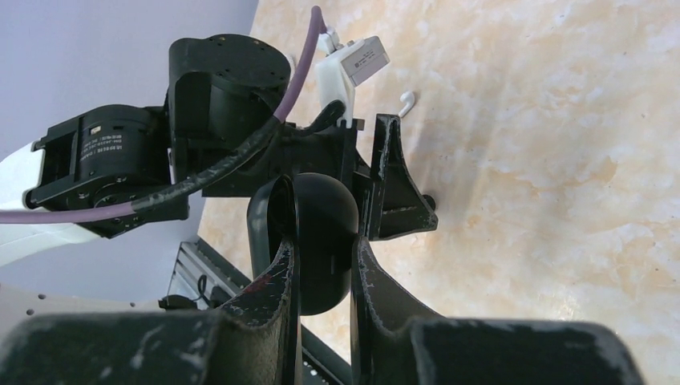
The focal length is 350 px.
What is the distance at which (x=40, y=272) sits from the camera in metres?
0.650

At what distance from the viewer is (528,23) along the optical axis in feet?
1.084

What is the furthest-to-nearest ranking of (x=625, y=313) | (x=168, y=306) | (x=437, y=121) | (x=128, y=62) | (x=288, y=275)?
(x=128, y=62), (x=168, y=306), (x=437, y=121), (x=625, y=313), (x=288, y=275)

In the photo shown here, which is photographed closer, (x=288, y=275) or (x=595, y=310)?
(x=288, y=275)

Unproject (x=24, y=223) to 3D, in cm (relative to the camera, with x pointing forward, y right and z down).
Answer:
(20.2, -18.6, 1.7)

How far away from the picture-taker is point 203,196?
0.860ft

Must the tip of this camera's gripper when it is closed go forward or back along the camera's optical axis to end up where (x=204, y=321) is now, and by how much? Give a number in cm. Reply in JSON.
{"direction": "back", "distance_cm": 11.5}

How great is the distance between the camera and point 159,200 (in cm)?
20.2

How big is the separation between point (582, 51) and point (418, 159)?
0.176 m

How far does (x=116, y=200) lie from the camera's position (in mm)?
212

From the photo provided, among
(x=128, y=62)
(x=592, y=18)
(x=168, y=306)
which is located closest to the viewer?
(x=592, y=18)

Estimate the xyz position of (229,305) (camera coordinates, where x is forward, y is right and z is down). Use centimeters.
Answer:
(7.7, -2.5, 2.5)

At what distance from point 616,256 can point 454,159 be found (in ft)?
0.529

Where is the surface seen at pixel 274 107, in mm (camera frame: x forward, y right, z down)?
(208, -39, -53)

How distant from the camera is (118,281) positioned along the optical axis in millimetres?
745

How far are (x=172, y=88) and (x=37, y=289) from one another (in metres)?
0.710

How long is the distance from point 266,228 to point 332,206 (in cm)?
2.6

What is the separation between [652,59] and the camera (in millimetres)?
262

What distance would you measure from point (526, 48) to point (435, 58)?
3.90 inches

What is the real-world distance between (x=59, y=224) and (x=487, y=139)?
356 millimetres

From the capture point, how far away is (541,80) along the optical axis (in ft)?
1.032

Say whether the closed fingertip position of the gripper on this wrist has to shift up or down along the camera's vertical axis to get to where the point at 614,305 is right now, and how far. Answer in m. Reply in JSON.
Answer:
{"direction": "down", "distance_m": 0.061}

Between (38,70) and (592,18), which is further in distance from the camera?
(38,70)

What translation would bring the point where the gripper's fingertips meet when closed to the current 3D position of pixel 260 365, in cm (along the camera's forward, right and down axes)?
(-9.7, -0.8, 0.5)

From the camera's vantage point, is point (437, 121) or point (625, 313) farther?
point (437, 121)

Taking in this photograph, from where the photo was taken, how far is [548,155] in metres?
0.301

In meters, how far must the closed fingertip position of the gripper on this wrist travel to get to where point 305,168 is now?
0.132
